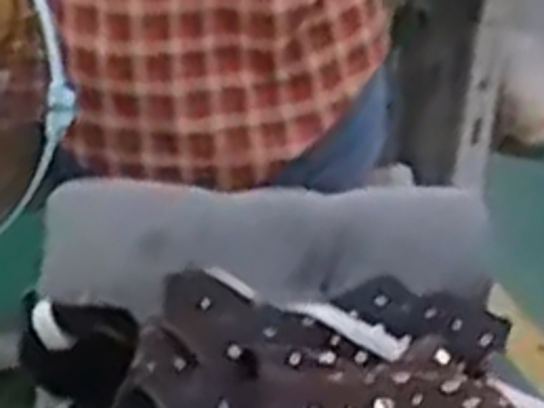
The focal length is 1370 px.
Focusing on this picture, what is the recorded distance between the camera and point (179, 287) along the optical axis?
1001 millimetres

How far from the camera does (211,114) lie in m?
1.278

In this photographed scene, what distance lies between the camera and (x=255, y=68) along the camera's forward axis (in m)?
1.273

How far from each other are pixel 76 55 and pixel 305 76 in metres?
0.215

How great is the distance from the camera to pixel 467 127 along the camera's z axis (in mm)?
2005

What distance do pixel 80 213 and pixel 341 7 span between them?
0.317m

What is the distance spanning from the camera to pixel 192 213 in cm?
122.3

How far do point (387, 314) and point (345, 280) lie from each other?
0.253 meters

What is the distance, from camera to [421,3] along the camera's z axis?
1893mm

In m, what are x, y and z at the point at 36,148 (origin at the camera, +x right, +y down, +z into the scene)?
(-0.181, -0.043, 1.046)

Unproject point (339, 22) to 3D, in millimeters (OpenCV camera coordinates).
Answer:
(63, -171, 1298)

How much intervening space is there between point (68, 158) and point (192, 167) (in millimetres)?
118

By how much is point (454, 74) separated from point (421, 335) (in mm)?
1098

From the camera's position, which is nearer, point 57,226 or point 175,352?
point 175,352

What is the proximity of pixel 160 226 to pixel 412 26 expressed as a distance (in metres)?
0.808

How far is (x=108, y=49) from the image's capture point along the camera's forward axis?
1229 mm

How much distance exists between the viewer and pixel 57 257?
3.899ft

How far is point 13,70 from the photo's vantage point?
101.1cm

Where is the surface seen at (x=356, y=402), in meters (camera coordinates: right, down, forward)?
(0.052, 0.122, 0.842)
